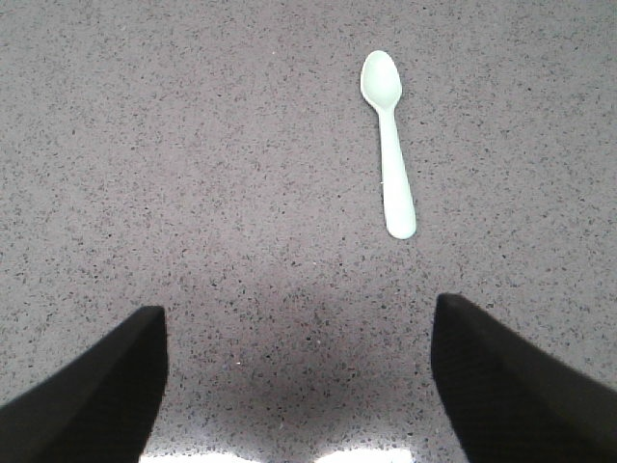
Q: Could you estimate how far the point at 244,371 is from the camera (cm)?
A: 30.7 centimetres
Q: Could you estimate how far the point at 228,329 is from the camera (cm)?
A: 31.6 centimetres
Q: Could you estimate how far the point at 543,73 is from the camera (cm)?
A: 40.2 centimetres
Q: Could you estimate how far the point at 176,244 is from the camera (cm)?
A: 33.7 centimetres
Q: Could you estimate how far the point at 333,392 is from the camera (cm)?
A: 30.4 centimetres
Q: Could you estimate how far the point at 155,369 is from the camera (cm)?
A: 11.0 centimetres
